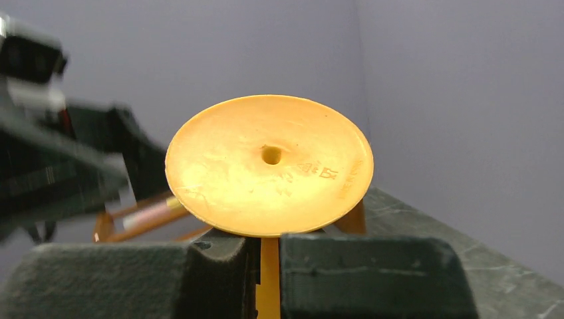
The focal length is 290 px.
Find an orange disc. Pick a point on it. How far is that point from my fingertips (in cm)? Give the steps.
Where the fingertips would meet: at (276, 194), depth ≈ 14.9 cm
Orange disc: at (269, 161), depth ≈ 11.2 cm
Forward = object depth − fingertip depth = 11.2 − 14.9 = -3.7 cm
Right of the fingertips ≈ -0.1 cm
Down from the fingertips ≈ -1.7 cm
Distance = √(forward² + right² + down²) = √((-3.7)² + (-0.1)² + (-1.7)²) = 4.1 cm
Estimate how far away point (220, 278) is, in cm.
4.4
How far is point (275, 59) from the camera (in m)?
0.686
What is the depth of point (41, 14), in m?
0.480
